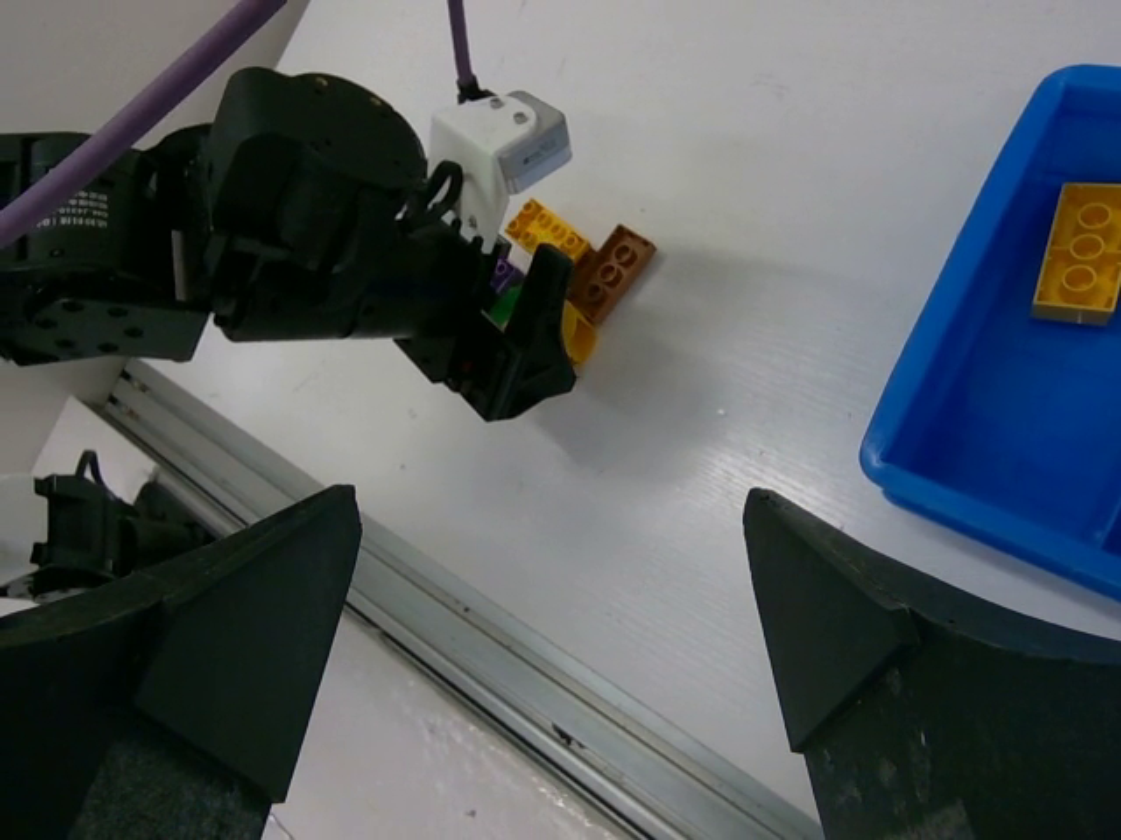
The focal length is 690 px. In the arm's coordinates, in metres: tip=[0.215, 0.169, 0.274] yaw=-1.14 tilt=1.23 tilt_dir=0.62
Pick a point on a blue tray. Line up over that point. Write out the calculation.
Blue tray: at (981, 440)
Spot straight below the gripper: (790, 583)
Offset right in the picture: about 0.101 m
Offset up in the picture: about 0.066 m
Picture right, in the arm's axes = (cos(yaw), sin(yaw)) = (cos(-1.14), sin(-1.14)) = (0.418, -0.909)
Picture up, in the arm's axes = (-sin(yaw), cos(yaw)) = (0.909, 0.418)
Move = offset right * picture right + offset up * picture up = 0.101 * (0.418, -0.909) + 0.066 * (0.909, 0.418) = (0.102, -0.064) m
Goal = tip + move = (0.215, 0.169) + (0.102, -0.064) = (0.317, 0.105) m
Distance to move = sqrt(0.102^2 + (-0.064)^2) = 0.120 m
Lined up before moving (within 0.02 m)? 0.120 >= 0.02, so no
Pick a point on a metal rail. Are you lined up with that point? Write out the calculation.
Metal rail: at (528, 685)
Spot straight below the gripper: (790, 583)
Offset right in the picture: about -0.166 m
Offset up in the picture: about -0.056 m
Picture right, in the arm's axes = (cos(yaw), sin(yaw)) = (cos(-1.14), sin(-1.14)) = (0.418, -0.909)
Picture up, in the arm's axes = (-sin(yaw), cos(yaw)) = (0.909, 0.418)
Move = offset right * picture right + offset up * picture up = -0.166 * (0.418, -0.909) + (-0.056) * (0.909, 0.418) = (-0.120, 0.127) m
Goal = tip + move = (0.215, 0.169) + (-0.120, 0.127) = (0.095, 0.296) m
Distance to move = sqrt((-0.120)^2 + 0.127^2) = 0.175 m
Lined up (within 0.02 m)? 0.175 >= 0.02, so no
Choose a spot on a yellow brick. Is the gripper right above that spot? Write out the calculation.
Yellow brick: at (1072, 254)
Spot straight below the gripper: (790, 583)
Offset right in the picture: about 0.150 m
Offset up in the picture: about 0.145 m
Picture right, in the arm's axes = (cos(yaw), sin(yaw)) = (cos(-1.14), sin(-1.14)) = (0.418, -0.909)
Picture up, in the arm's axes = (-sin(yaw), cos(yaw)) = (0.909, 0.418)
Move = offset right * picture right + offset up * picture up = 0.150 * (0.418, -0.909) + 0.145 * (0.909, 0.418) = (0.195, -0.076) m
Goal = tip + move = (0.215, 0.169) + (0.195, -0.076) = (0.410, 0.093) m
Distance to move = sqrt(0.195^2 + (-0.076)^2) = 0.209 m
Lined up (within 0.02 m)? 0.209 >= 0.02, so no
